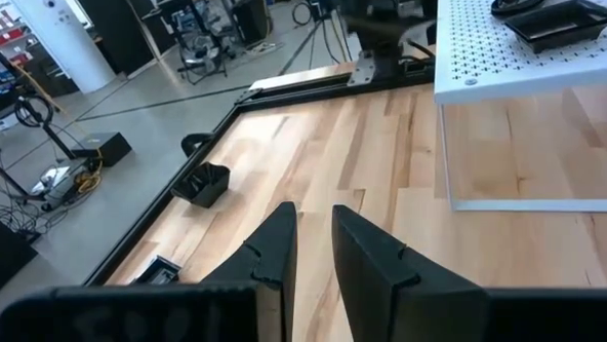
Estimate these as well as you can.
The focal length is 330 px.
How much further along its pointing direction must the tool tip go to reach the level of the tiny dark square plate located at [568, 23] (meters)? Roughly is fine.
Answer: 0.21m
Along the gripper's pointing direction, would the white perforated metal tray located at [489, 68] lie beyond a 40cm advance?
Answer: no
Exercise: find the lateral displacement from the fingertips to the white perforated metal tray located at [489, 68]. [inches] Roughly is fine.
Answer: 7in to the right
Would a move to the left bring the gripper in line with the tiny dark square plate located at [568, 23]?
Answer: no
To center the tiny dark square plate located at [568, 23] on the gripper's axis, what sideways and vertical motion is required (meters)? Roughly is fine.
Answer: 0.23m to the right; 0.07m up
